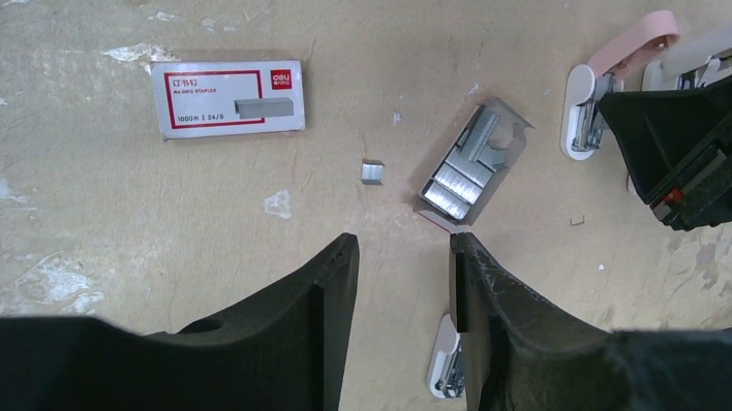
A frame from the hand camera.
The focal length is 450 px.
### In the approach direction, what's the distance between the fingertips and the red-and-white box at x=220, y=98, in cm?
9.1 centimeters

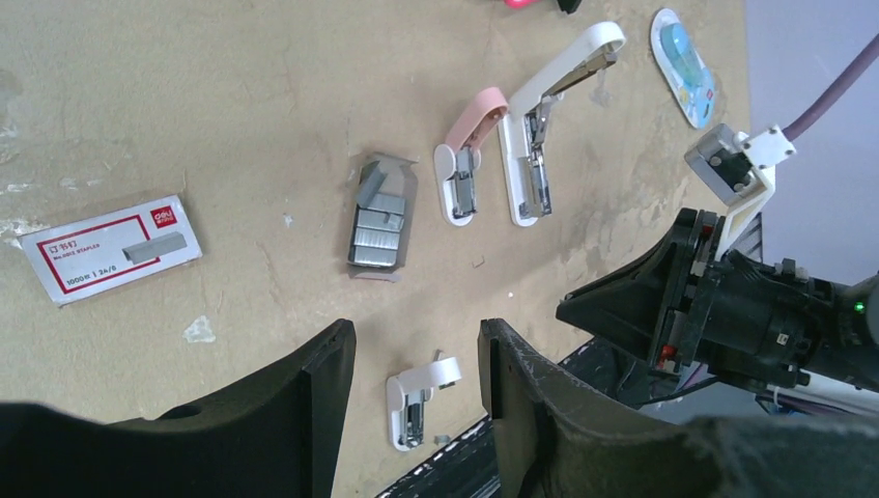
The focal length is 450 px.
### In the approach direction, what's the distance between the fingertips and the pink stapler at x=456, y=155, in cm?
19.8 centimeters

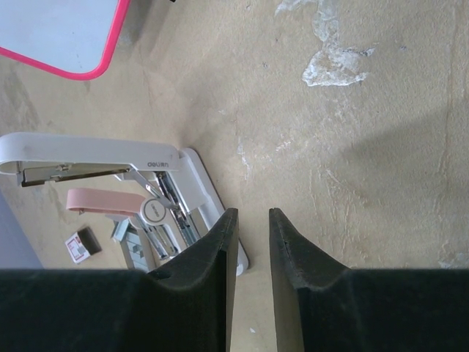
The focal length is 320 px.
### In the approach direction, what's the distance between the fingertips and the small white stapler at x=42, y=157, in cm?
3.0 centimeters

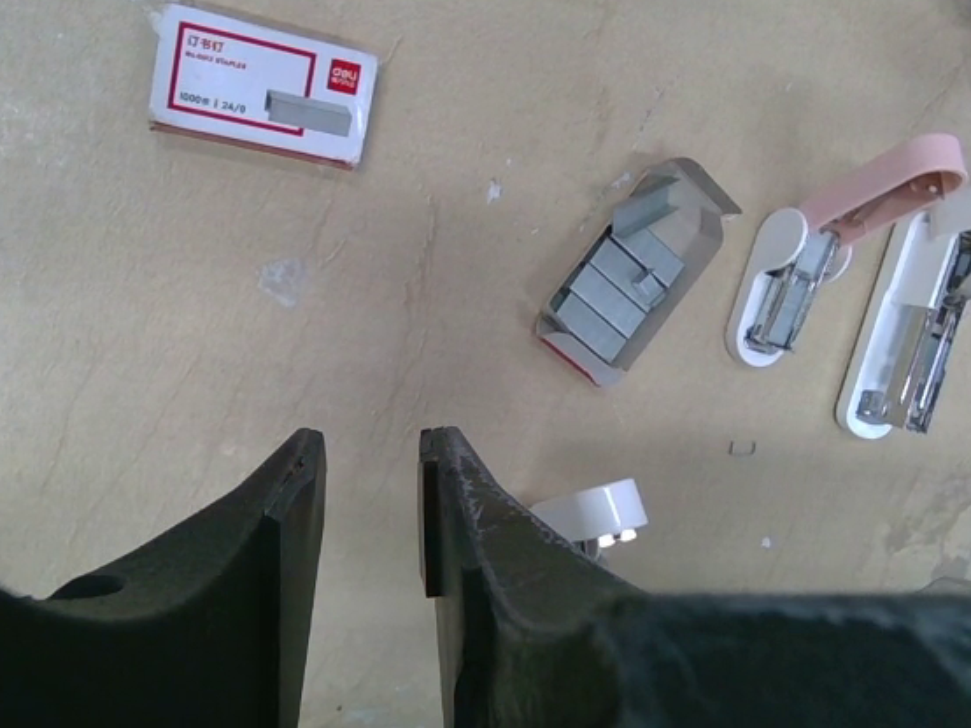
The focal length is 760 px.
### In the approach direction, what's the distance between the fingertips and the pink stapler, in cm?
14.3 centimeters

